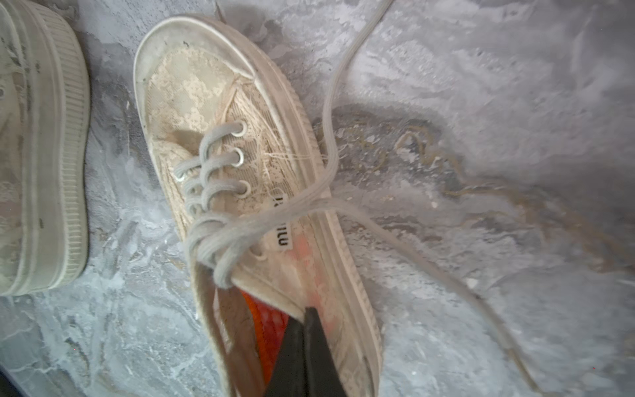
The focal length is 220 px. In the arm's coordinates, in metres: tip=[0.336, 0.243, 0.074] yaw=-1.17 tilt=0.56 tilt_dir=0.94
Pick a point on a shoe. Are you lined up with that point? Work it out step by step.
Shoe: at (206, 102)
Going straight down, the gripper lands at: (333, 275)
Offset right in the image ≈ -0.067 m
Offset up in the image ≈ 0.102 m
Image right, in the arm's axes = (cos(yaw), sin(yaw)) = (cos(-1.17), sin(-1.17)) = (0.390, -0.921)
Image up, in the arm's axes = (-sin(yaw), cos(yaw)) = (0.921, 0.390)
Move = offset right × image right + offset up × image up = -0.067 × (0.390, -0.921) + 0.102 × (0.921, 0.390) = (0.068, 0.101) m
Target = tip + move = (0.336, 0.243) + (0.068, 0.101) = (0.404, 0.344) m
Distance to move = √(0.068² + 0.101²) = 0.122 m
Lined up (within 0.02 m)? 0.122 ≥ 0.02, so no
